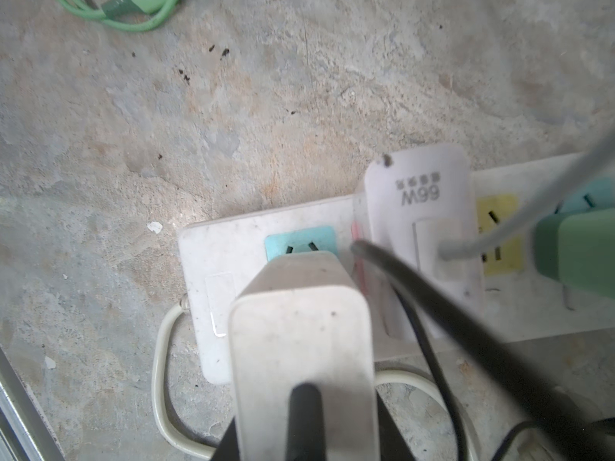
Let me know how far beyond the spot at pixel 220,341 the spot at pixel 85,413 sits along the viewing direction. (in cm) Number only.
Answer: 3.9
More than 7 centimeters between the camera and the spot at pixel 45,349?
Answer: yes
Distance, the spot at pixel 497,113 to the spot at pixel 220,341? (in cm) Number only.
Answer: 18.7
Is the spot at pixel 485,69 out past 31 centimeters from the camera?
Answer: no
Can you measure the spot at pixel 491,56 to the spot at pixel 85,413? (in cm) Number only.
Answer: 31.9
